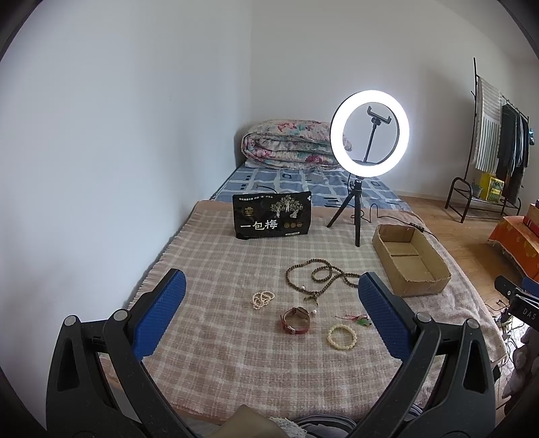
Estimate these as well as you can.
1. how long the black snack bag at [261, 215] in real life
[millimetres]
236 millimetres
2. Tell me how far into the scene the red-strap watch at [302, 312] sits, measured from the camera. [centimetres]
38.8 centimetres
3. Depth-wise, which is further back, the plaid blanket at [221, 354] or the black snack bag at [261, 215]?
the black snack bag
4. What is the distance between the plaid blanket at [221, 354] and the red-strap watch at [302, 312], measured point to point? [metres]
0.182 metres
